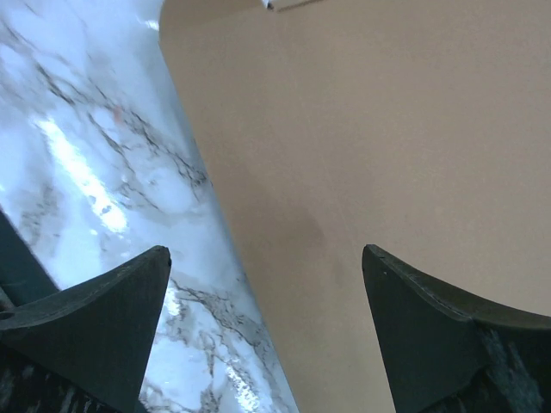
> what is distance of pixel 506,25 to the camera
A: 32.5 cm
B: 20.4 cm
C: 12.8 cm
B
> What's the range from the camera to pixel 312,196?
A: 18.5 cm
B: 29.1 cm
A
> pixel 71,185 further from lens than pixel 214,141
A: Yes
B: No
A
